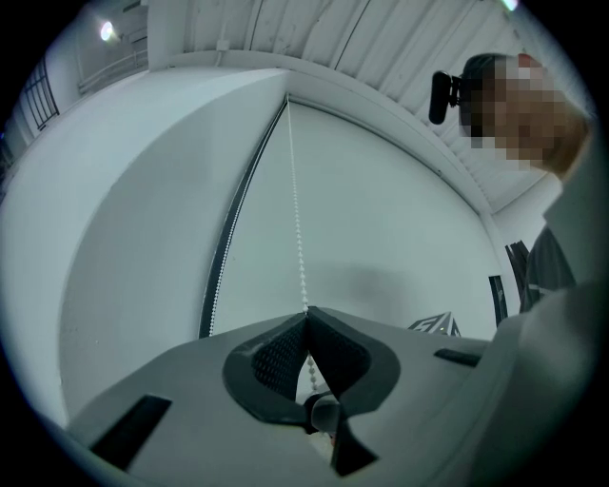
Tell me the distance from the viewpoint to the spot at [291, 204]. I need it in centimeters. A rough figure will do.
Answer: It's roughly 33 cm from the lens.
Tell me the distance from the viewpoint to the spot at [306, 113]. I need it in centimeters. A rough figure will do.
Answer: It's roughly 68 cm from the lens.
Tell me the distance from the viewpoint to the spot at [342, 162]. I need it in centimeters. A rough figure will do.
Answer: It's roughly 50 cm from the lens.
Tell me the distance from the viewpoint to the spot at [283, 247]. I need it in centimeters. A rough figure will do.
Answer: It's roughly 27 cm from the lens.
